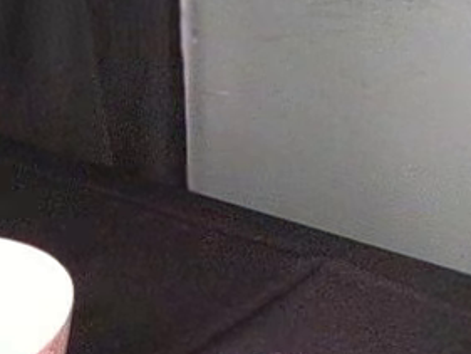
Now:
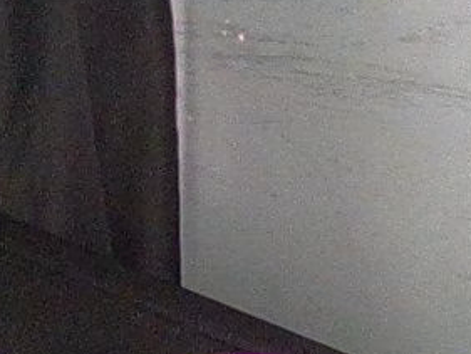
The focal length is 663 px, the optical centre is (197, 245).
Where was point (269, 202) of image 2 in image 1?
[278, 123]
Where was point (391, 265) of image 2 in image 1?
[407, 182]
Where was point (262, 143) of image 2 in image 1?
[270, 60]
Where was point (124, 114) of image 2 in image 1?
[126, 34]
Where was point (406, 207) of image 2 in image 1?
[423, 117]
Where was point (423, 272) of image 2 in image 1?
[441, 187]
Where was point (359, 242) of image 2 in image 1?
[373, 159]
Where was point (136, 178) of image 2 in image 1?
[139, 103]
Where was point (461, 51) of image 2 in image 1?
out of view
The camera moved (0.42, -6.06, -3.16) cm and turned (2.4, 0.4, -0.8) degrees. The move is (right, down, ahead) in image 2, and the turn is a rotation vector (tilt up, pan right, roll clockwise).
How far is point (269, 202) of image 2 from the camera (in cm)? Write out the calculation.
In image 1: (278, 123)
Lens distortion: small
Without the rotation = (278, 123) rotated by (-2.4, -0.4, 0.8) degrees = (274, 153)
Parallax in y = 153 - 202 = -49 px
Pixels from centre = 153 - 245 = -92 px
Depth = (focal length * move down - pixels from centre * move ahead) / parallax = (663 * (-6.06) - (-92) * (-3.16)) / (-49) = (-4017.78 - 290.72) / (-49) = -4308.5 / (-49) = 87.9 cm
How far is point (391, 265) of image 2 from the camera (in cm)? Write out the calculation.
In image 1: (407, 182)
Lens distortion: small
Without the rotation = (407, 182) rotated by (-2.4, -0.4, 0.8) degrees = (402, 213)
Parallax in y = 213 - 265 = -52 px
Pixels from centre = 213 - 245 = -32 px
Depth = (focal length * move down - pixels from centre * move ahead) / parallax = (663 * (-6.06) - (-32) * (-3.16)) / (-52) = (-4017.78 - 101.12) / (-52) = -4118.9 / (-52) = 79.2 cm
